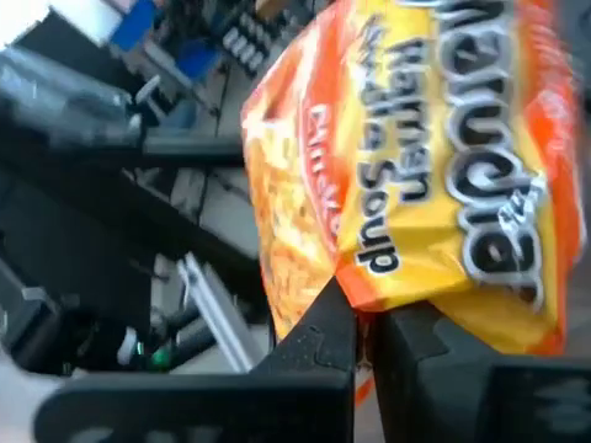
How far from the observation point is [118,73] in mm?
3234

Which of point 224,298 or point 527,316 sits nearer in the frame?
point 527,316

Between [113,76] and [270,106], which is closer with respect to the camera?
[270,106]

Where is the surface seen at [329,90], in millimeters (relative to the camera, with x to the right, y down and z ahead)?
(9, -35, 107)

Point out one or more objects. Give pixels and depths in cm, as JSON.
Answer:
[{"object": "packet", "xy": [440, 172], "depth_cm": 8.5}]

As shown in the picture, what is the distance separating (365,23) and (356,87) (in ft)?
0.06

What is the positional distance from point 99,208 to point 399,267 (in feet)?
0.89

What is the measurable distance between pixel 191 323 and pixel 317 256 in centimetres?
40.9

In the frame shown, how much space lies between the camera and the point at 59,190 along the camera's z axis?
0.931ft

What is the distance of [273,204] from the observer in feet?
0.39

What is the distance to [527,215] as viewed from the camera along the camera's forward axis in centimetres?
8.0

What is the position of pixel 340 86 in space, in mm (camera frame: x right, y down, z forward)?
(12, -35, 104)

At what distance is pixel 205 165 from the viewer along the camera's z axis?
27.1 cm

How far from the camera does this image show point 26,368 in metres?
0.43

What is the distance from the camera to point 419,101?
9.1cm

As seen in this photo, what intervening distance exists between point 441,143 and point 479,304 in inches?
1.40

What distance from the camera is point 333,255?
0.09 meters

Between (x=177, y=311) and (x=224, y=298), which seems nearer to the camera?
(x=224, y=298)
